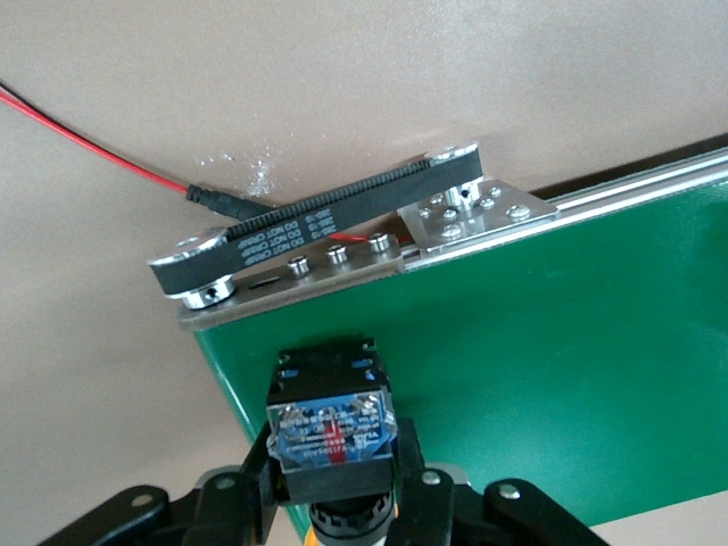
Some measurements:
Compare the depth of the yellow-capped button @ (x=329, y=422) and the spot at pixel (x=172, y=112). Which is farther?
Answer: The spot at pixel (x=172, y=112).
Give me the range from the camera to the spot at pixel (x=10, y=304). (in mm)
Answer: 210 millimetres.
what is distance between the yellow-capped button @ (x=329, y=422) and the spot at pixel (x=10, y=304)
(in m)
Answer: 0.187 metres.
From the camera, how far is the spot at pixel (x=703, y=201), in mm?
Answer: 146 millimetres.
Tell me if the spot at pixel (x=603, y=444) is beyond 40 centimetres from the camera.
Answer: No.
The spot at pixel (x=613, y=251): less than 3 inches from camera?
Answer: No.
